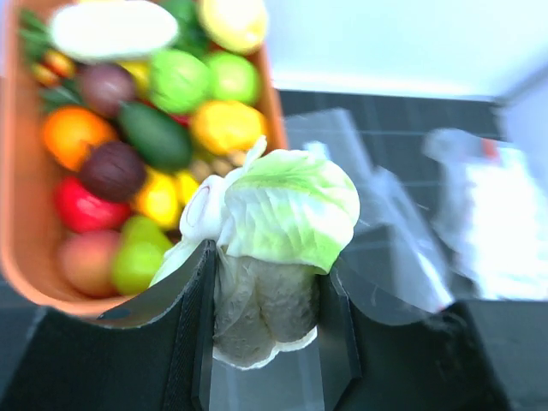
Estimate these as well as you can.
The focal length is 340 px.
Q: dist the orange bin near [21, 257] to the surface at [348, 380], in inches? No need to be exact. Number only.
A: 12
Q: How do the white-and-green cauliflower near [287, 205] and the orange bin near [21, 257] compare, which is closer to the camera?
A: white-and-green cauliflower
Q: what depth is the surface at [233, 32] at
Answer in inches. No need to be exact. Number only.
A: 15
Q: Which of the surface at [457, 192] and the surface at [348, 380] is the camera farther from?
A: surface at [457, 192]
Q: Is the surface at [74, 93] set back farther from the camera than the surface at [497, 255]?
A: Nope.
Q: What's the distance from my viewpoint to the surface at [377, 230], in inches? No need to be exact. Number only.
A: 23
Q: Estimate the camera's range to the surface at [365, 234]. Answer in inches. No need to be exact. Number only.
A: 22
